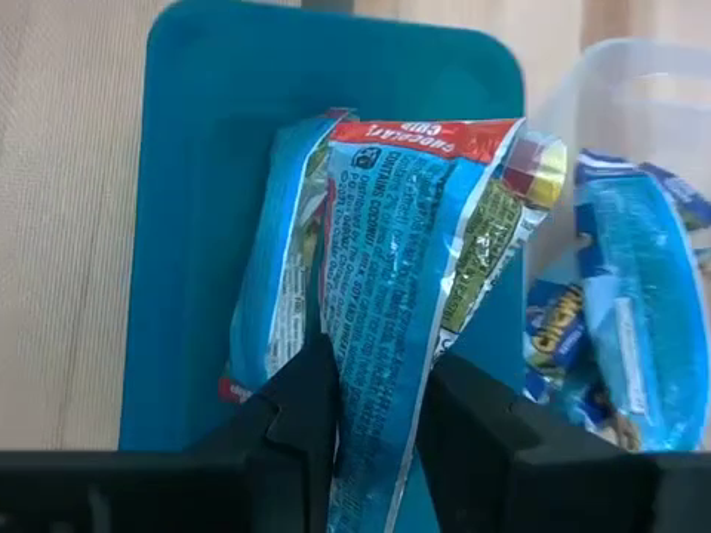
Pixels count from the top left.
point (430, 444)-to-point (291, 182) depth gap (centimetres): 4.3
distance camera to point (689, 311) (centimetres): 19.7
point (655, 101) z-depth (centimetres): 26.9
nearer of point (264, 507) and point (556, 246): point (264, 507)
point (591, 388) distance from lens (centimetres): 21.1
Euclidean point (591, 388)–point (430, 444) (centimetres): 15.2
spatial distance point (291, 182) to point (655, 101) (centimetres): 23.7
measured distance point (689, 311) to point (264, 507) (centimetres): 21.0
